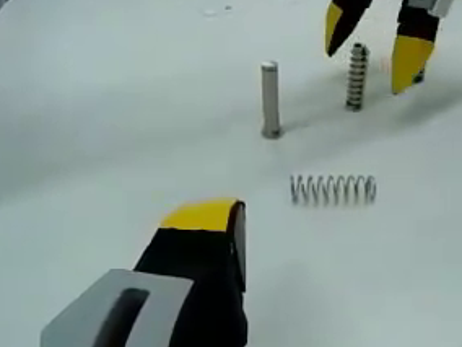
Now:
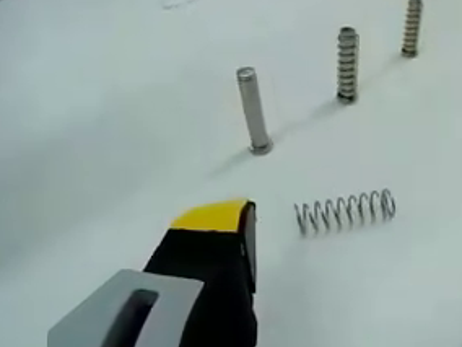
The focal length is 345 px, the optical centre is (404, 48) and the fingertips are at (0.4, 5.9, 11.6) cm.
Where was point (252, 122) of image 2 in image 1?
[269, 110]
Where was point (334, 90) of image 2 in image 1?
[343, 97]
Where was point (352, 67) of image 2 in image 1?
[361, 78]
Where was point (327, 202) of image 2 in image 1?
[319, 178]
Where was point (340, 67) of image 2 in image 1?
[351, 77]
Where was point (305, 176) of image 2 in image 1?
[307, 160]
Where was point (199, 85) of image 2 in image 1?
[221, 82]
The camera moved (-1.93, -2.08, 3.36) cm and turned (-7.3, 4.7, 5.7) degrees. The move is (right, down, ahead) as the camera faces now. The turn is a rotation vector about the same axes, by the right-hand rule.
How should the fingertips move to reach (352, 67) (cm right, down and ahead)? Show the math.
Match in image 1: (361, 78)
Lens distortion: small
With the camera's turn undone = (361, 78) rotated by (7.3, -4.7, -5.7) degrees = (333, 40)
Parallax in y = 40 − 67 = -27 px
Pixels from centre = 40 − 48 = -8 px
Depth = (focal length × move down − pixels from centre × move ahead) / parallax = (345 × (-2.08) − (-8) × 3.36) / (-27) = (-717.6 − (-26.88)) / (-27) = -690.72 / (-27) = 25.6 cm
Right of the camera = (x − centre x) × depth / focal length = (352 − 404) × 25.6 / 345 = -3.9 cm
Down from the camera = (y − centre y) × depth / focal length = (67 − 48) × 25.6 / 345 = 1.4 cm
Offset = (right, down, depth) − fingertips = (-3.9, 1.4, 25.6) − (0.4, 5.9, 11.6) = (-4.3, -4.5, 14.0) cm
Between the fingers? no
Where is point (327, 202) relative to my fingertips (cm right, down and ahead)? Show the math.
Match in image 1: (319, 178)
Lens distortion: significant, but it mostly cancels in the depth
With the camera's turn undone = (319, 178) rotated by (7.3, -4.7, -5.7) degrees = (304, 141)
Parallax in y = 141 − 202 = -61 px
Pixels from centre = 141 − 48 = 93 px
Depth = (focal length × move down − pixels from centre × move ahead) / parallax = (345 × (-2.08) − 93 × 3.36) / (-61) = (-717.6 − 312.48) / (-61) = -1030.08 / (-61) = 16.9 cm
Right of the camera ≈ -4.1 cm
Down from the camera ≈ 8.3 cm
Offset = (right, down, depth) − fingertips = (-4.1, 8.3, 16.9) − (0.4, 5.9, 11.6) = (-4.5, 2.4, 5.3) cm
Between the fingers? no
